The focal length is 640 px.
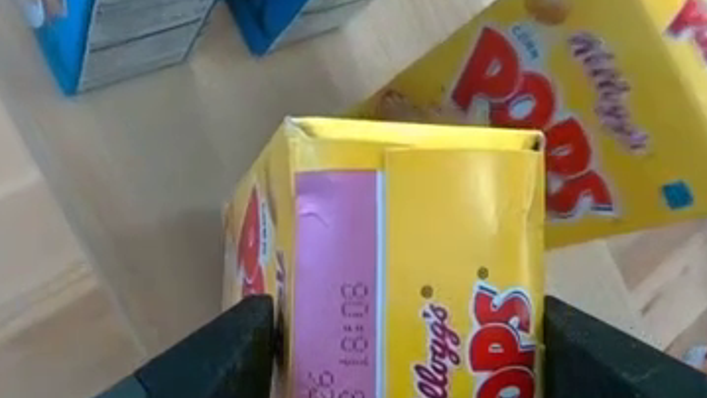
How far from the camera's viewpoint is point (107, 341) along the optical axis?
0.33 m

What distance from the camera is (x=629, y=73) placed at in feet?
0.50

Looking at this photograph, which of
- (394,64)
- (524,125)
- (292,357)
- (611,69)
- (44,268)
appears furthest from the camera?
(44,268)

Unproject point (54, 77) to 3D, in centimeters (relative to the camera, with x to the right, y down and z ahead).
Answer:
(-9.4, -3.8, 20.1)

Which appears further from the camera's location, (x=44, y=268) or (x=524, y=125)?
(x=44, y=268)

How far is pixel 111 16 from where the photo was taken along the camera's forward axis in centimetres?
15.8

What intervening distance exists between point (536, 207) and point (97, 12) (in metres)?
0.11

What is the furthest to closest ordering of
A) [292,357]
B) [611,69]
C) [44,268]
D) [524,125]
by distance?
[44,268] → [524,125] → [611,69] → [292,357]

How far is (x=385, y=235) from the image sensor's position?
0.303 ft

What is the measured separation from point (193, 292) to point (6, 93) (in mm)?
84

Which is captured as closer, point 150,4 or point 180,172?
point 150,4

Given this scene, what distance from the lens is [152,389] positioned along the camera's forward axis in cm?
6.9

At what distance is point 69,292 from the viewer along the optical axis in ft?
1.06

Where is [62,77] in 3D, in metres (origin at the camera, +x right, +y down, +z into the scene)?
(-0.089, -0.037, 0.194)

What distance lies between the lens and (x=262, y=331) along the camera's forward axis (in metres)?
0.09

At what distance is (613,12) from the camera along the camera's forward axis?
0.486ft

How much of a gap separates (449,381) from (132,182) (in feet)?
0.48

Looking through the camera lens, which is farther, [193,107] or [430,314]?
[193,107]

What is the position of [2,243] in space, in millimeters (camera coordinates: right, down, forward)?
(-175, 22, 316)

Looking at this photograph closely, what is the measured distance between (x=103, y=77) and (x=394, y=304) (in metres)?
0.14

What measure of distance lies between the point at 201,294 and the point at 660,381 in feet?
0.52

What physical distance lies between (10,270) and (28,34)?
0.16 metres

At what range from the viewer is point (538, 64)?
0.17 metres
